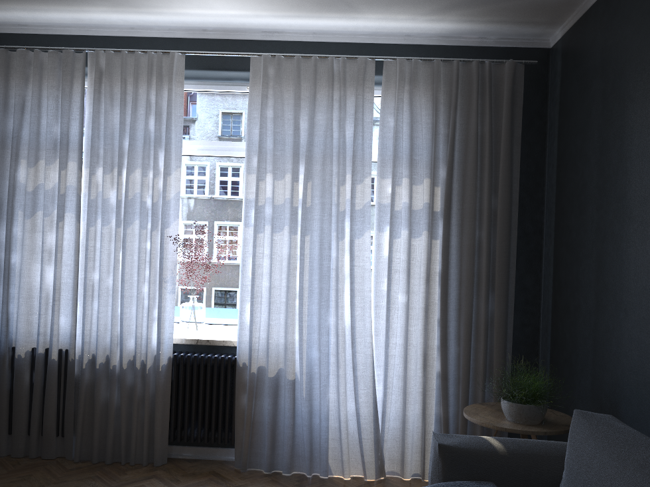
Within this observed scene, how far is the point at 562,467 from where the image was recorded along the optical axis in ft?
8.67

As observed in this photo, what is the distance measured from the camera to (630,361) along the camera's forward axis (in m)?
2.75

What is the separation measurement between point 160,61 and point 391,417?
9.29 ft

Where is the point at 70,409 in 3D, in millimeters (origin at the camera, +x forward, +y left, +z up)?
(3946, 1707, -1113)

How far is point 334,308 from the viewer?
388cm

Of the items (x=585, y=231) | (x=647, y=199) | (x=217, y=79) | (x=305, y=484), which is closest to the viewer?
(x=647, y=199)

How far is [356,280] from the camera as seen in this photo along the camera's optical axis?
3848mm

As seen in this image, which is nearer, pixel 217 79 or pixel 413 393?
pixel 413 393

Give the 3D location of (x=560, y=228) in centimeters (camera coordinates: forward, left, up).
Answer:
(374, -150, 9)

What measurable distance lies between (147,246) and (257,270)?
77cm

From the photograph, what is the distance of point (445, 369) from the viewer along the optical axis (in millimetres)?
3826

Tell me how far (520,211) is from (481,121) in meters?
0.69

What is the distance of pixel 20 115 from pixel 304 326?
2.41m

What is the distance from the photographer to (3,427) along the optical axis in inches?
156

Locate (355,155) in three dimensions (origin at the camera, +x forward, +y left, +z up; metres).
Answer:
(3.89, -0.20, 0.58)

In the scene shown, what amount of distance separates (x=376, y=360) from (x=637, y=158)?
1.98 m

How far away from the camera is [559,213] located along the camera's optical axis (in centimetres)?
377

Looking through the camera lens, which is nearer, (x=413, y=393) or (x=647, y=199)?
(x=647, y=199)

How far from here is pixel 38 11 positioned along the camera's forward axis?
3.96 metres

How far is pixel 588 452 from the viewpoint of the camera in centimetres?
231

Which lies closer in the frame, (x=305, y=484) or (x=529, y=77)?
(x=305, y=484)

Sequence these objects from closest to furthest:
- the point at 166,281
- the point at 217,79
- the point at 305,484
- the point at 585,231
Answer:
1. the point at 585,231
2. the point at 305,484
3. the point at 166,281
4. the point at 217,79

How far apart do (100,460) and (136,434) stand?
308mm
